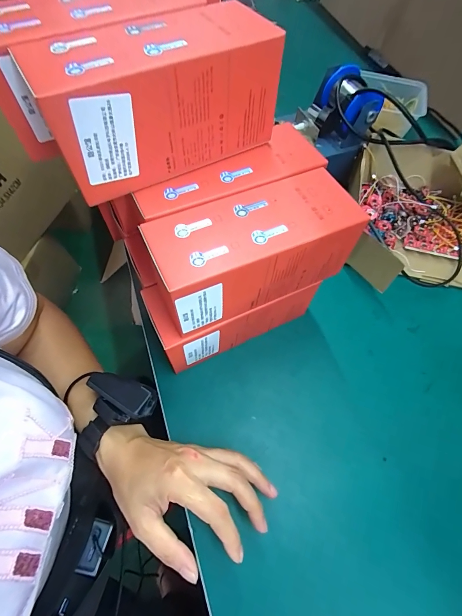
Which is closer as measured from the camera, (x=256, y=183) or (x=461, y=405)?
(x=256, y=183)

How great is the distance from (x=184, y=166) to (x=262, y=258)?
0.380ft

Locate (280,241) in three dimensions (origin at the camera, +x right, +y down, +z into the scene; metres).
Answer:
(0.041, -0.055, 0.248)

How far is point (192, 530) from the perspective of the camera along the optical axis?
0.937 ft

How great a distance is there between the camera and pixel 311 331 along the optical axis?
399 mm

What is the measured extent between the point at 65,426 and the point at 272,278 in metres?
0.22

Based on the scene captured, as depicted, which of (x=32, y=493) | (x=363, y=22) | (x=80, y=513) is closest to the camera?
(x=32, y=493)

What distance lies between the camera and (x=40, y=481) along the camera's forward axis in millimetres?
226

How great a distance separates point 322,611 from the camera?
0.28 metres

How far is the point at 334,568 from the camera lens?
0.29 m

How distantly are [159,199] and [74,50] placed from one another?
0.357 feet

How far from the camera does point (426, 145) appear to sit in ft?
1.50

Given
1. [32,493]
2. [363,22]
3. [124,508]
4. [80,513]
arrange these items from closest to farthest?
[32,493], [124,508], [80,513], [363,22]

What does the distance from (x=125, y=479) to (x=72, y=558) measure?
16.3 cm

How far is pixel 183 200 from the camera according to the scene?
26.8cm

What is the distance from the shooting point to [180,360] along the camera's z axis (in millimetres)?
335

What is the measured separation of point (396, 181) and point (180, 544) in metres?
0.56

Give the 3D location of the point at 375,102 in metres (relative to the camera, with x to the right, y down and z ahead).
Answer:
(0.198, -0.282, 0.420)

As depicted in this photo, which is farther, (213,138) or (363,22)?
(363,22)

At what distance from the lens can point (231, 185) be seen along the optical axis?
0.917ft

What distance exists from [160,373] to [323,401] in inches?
7.92

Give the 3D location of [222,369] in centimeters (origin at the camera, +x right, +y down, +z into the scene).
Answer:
(-1.1, 7.6, 37.1)

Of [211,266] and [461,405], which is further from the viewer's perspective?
[461,405]
